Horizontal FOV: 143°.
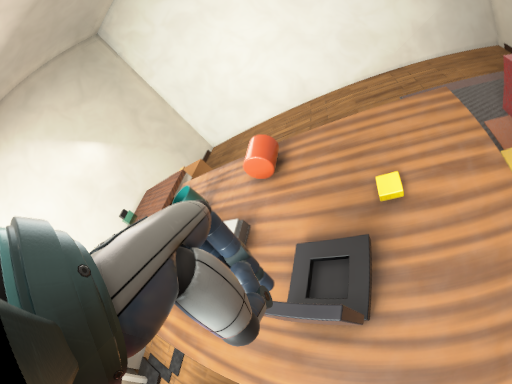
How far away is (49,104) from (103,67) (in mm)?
1008

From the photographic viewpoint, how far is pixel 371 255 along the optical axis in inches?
11.54

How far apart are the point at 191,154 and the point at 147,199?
1.242 metres

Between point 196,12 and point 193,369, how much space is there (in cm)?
353.3

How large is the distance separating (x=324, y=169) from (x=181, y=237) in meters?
0.459

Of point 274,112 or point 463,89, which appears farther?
point 274,112

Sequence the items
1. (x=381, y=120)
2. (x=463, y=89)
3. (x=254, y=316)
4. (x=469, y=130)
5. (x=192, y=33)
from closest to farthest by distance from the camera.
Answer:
(x=254, y=316) → (x=469, y=130) → (x=381, y=120) → (x=463, y=89) → (x=192, y=33)

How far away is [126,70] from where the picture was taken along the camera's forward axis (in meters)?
2.315

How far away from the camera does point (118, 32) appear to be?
73.77 inches

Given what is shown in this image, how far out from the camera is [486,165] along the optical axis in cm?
20.7

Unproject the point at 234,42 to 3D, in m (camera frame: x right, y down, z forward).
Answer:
(-0.256, -1.783, 1.990)

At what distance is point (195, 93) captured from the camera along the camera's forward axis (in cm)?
269.0

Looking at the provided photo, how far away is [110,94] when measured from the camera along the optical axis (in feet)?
6.892

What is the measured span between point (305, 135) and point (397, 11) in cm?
224.6

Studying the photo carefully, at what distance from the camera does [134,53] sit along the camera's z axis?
218.5 cm

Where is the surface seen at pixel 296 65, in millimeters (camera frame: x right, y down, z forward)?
(483, -1508, 2095)

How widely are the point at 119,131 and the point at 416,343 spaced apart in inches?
118.83

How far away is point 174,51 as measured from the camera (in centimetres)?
215.7

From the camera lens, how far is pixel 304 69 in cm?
211.3

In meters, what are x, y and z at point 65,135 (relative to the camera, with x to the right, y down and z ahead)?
(-2.202, -0.653, 1.580)

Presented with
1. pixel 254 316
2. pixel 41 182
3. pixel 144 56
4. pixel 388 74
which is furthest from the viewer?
pixel 144 56

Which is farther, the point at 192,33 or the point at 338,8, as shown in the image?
the point at 192,33

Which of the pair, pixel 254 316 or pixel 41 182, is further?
pixel 41 182
